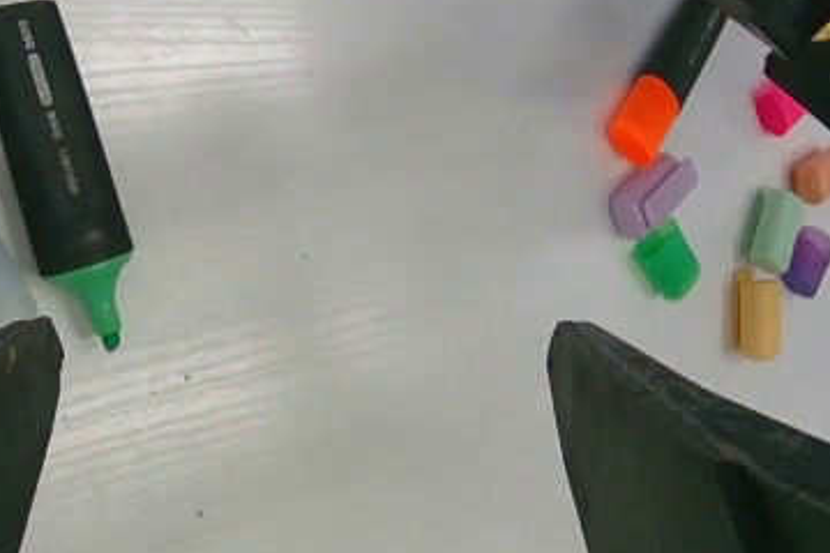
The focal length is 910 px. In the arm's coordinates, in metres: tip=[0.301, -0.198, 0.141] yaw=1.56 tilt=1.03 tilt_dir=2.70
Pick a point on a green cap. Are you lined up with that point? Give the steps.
Green cap: pixel (93, 284)
Spot straight below the gripper: (64, 299)
Error right in the picture ≈ 0.007 m
Error up in the picture ≈ 0.004 m
Picture right, in the arm's axes = (cos(yaw), sin(yaw)) = (cos(1.56), sin(1.56)) = (0.011, 1.000)
Picture up, in the arm's axes = (-sin(yaw), cos(yaw)) = (-1.000, 0.011)
Move = error right × picture right + error up × picture up = 0.007 × (0.011, 1.000) + 0.004 × (-1.000, 0.011) = (-0.004, 0.007) m
Target = tip + move = (0.301, -0.198) + (-0.004, 0.007) = (0.297, -0.191) m
Distance to move = √((-0.004)² + 0.007²) = 0.008 m
Lined up (within 0.02 m)? 0.008 < 0.02, so yes
